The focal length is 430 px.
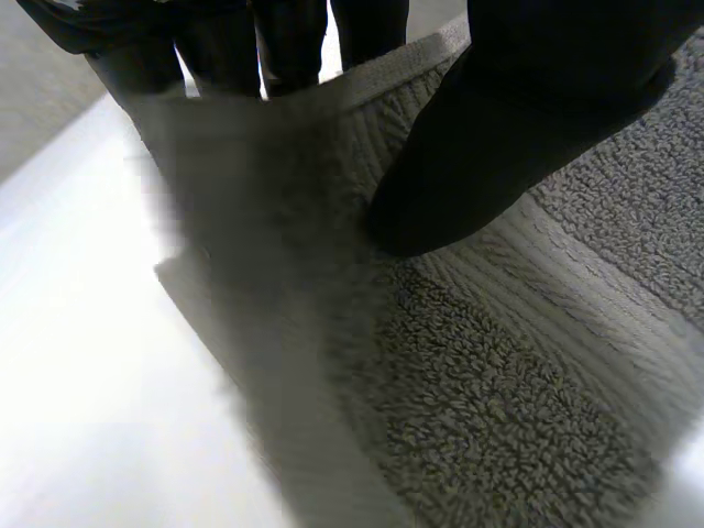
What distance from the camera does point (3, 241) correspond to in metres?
0.436

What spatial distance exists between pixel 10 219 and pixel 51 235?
0.382 feet

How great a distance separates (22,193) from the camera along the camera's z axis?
19.40 inches

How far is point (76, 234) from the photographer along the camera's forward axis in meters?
0.374

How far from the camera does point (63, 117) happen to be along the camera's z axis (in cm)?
59.6

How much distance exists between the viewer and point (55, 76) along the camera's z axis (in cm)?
57.3

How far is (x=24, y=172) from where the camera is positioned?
1.738 ft

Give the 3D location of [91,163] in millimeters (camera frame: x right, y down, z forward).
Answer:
(-272, -109, 447)

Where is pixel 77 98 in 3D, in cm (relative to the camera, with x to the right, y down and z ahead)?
(-38.5, -23.7, 59.7)

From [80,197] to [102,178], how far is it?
1.09 inches

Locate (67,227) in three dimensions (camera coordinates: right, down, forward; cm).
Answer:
(-26.1, -3.7, 39.1)

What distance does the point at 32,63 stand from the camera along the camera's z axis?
1.816ft

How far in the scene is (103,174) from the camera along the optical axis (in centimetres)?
41.8

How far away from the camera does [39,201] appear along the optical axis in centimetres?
45.5
